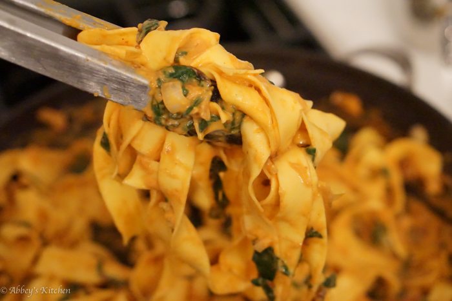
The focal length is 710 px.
- the diced onion piece near <174, 97> / the black skillet near <297, 80> distance (millimetres): 212
- the diced onion piece near <174, 97> camera range (millimetres): 262
- longest side of the green herb near <217, 187> (millimetres): 27
- the black skillet near <297, 80> distance to camera (millimetres): 462
- the diced onion piece near <174, 97> maximum length (millimetres): 12
- the green herb near <217, 187> depth from viewpoint (millimetres): 318
